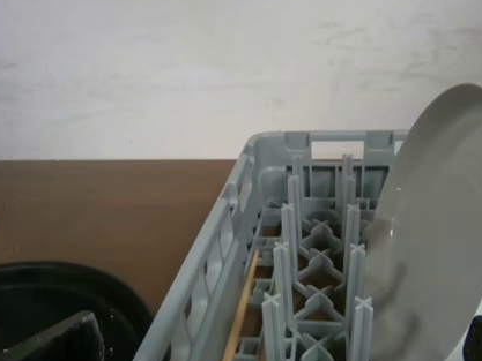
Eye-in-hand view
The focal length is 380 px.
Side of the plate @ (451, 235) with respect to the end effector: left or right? Right
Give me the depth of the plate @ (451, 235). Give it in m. 0.231 m
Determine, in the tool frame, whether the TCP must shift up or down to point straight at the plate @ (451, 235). Down
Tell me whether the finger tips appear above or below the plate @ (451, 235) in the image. Below
